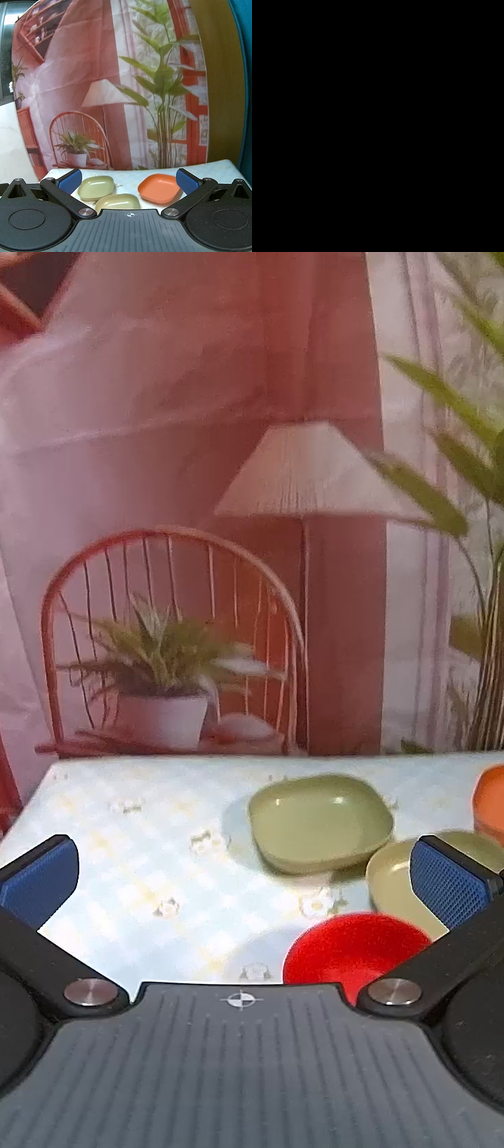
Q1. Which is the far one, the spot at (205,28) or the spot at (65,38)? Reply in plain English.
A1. Of the two, the spot at (205,28) and the spot at (65,38), the farther is the spot at (65,38).

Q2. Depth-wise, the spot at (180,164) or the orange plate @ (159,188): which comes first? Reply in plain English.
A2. Between the spot at (180,164) and the orange plate @ (159,188), the one that comes first in depth is the orange plate @ (159,188).

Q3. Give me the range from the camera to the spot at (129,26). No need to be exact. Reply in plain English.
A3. The distance from the camera to the spot at (129,26) comes out to 55 cm.

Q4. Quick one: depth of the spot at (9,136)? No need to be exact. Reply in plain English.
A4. Relative to the camera, the spot at (9,136) sits at a depth of 89 cm.

